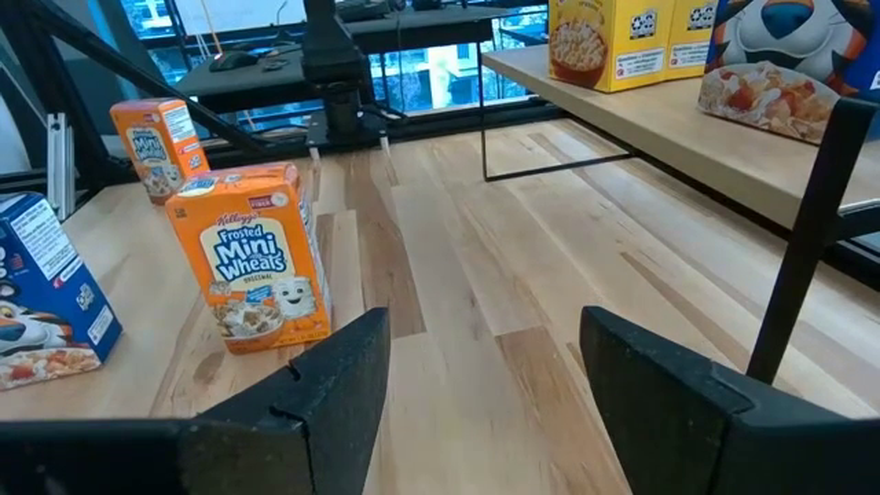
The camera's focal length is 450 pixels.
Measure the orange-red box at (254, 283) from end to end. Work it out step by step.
Real span: about 12.8 cm
Opposite edges: (228, 170), (270, 348)
Span in the image = sqrt((270 - 228)^2 + (348 - 170)^2) = 183 px
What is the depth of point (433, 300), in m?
0.357
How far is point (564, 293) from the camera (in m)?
0.350
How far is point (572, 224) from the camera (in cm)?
44.1
